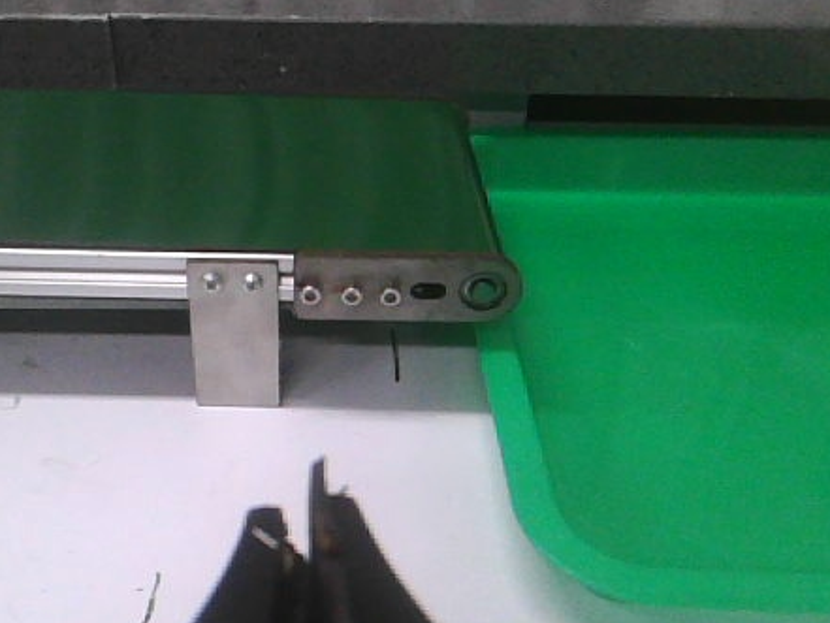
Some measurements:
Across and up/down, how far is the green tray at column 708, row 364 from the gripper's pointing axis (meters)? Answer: right by 0.174, down by 0.086
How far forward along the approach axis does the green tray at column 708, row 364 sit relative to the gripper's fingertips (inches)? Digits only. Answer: 10.6
